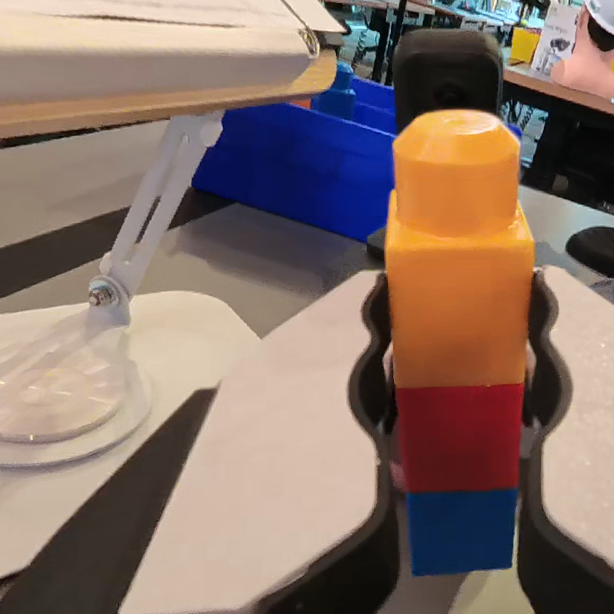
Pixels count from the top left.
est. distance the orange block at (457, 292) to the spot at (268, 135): 42.8 centimetres
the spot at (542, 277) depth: 11.2 centimetres
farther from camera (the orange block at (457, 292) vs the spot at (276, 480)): The orange block at (457, 292)
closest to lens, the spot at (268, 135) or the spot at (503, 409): The spot at (503, 409)
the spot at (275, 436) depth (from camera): 8.6 centimetres
